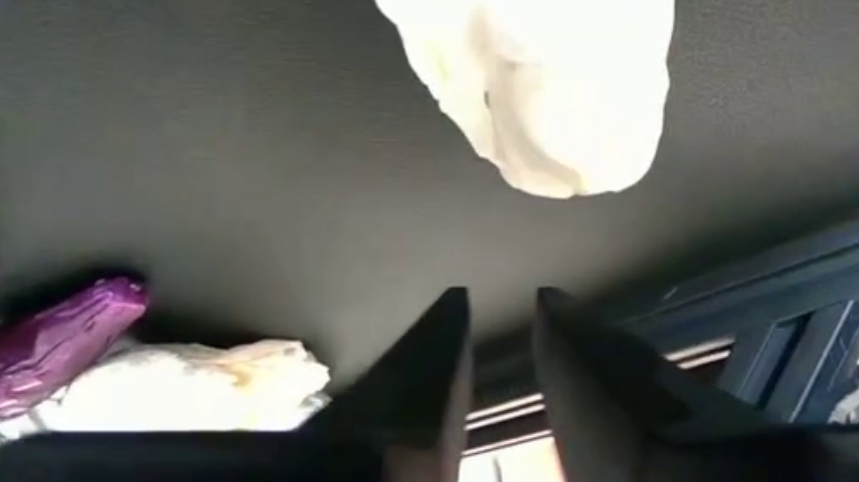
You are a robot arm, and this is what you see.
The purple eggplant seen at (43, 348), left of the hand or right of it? Looks like left.
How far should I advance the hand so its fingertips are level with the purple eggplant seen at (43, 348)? 11 millimeters forward.
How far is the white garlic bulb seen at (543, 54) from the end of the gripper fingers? I'd put it at 60 millimeters.
